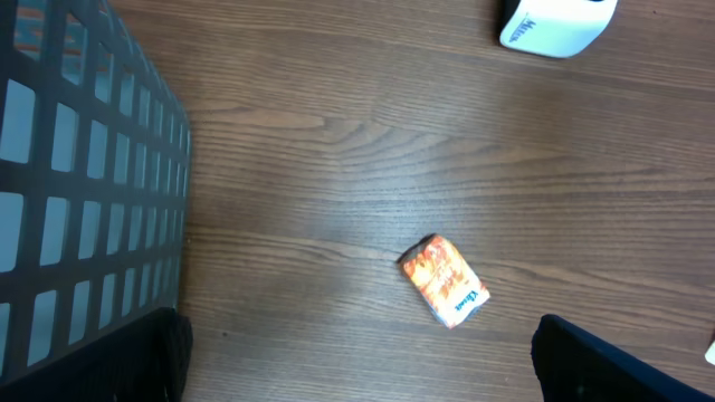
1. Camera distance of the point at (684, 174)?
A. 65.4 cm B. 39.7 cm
B
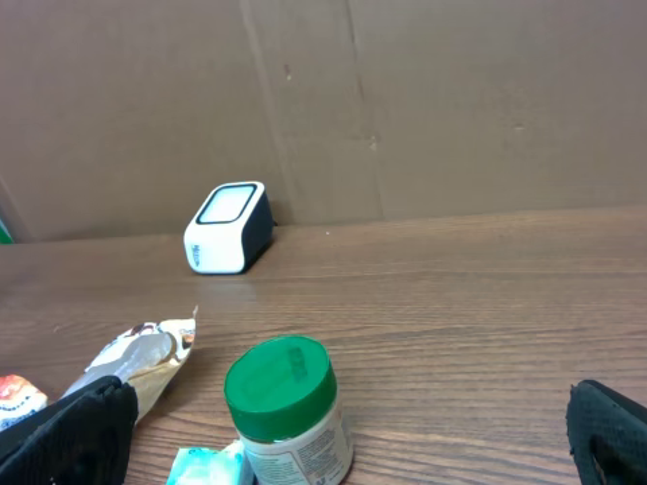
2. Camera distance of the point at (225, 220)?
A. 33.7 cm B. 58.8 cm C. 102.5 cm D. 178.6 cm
B
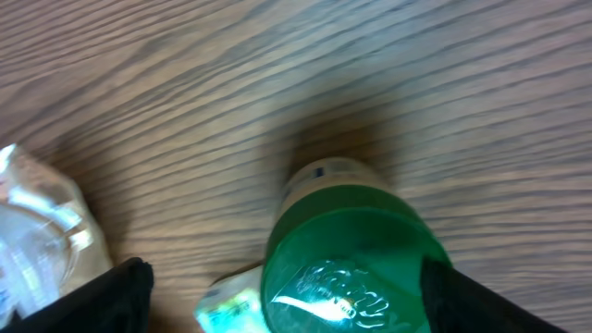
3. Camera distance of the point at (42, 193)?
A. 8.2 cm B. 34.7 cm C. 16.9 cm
C
